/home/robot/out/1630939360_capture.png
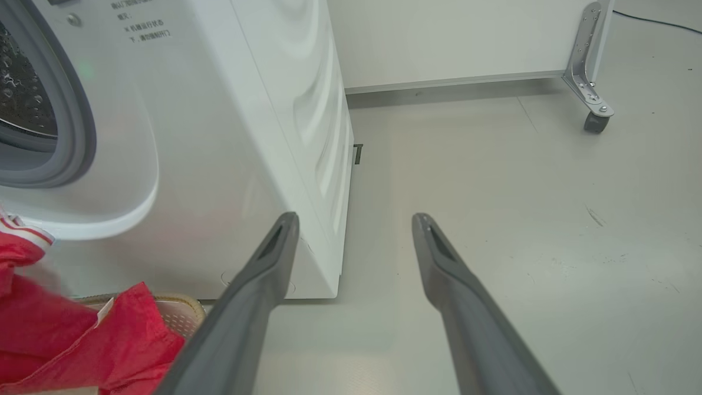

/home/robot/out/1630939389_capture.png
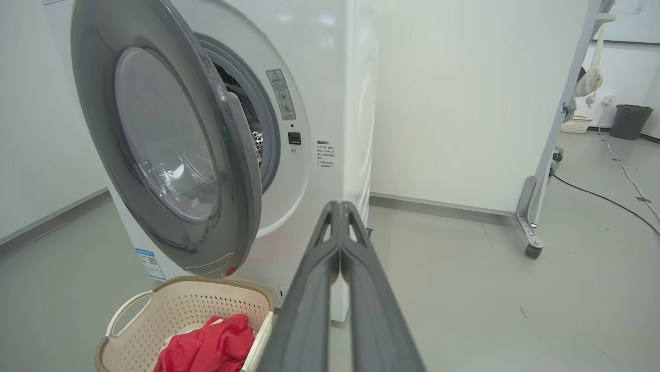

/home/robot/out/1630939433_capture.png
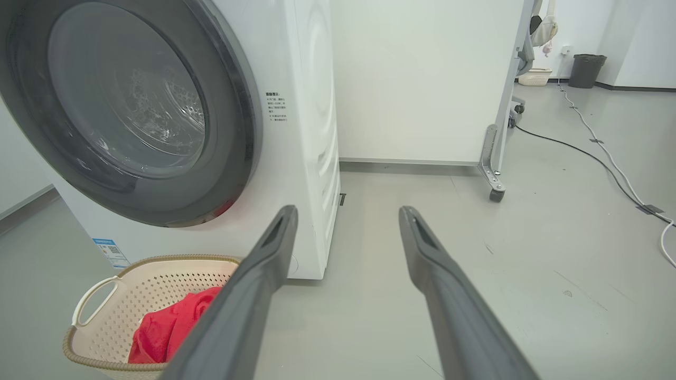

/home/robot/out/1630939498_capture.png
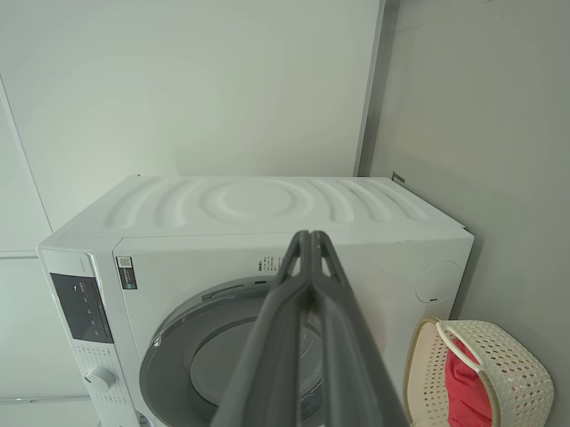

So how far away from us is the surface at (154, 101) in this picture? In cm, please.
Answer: 63.6cm.
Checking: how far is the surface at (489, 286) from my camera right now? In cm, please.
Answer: 42.3cm.
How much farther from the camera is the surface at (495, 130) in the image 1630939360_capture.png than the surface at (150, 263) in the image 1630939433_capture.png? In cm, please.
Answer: 16.1cm.
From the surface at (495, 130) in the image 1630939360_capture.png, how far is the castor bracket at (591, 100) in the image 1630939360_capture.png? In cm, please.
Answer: 20.3cm.
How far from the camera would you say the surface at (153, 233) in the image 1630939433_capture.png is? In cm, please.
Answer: 57.0cm.
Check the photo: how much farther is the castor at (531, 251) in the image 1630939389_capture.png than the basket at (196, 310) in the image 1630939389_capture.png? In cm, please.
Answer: 21.7cm.
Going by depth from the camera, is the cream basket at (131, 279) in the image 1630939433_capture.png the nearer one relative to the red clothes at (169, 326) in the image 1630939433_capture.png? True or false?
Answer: False.
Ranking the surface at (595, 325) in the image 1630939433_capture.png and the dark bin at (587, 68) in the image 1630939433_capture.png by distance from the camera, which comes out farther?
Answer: The dark bin at (587, 68) in the image 1630939433_capture.png.
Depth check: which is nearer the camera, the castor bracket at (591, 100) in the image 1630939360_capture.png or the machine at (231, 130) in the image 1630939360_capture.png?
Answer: The machine.
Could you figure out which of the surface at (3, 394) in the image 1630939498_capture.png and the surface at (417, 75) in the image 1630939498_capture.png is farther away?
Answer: The surface at (3, 394) in the image 1630939498_capture.png.
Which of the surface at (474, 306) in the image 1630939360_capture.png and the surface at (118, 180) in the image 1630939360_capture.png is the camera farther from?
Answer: The surface at (118, 180) in the image 1630939360_capture.png.
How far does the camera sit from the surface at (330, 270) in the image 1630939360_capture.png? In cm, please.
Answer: 41.4cm.
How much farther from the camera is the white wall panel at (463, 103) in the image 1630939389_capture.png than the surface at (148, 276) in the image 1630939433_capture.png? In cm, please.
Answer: 26.2cm.
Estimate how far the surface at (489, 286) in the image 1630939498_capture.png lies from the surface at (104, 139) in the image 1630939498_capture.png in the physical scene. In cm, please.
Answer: 79.1cm.
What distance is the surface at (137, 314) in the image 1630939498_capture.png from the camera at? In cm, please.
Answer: 40.1cm.
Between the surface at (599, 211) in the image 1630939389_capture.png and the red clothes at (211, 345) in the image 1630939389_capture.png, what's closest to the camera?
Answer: The red clothes at (211, 345) in the image 1630939389_capture.png.
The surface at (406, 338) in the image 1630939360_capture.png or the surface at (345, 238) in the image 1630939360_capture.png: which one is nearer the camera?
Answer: The surface at (406, 338) in the image 1630939360_capture.png.
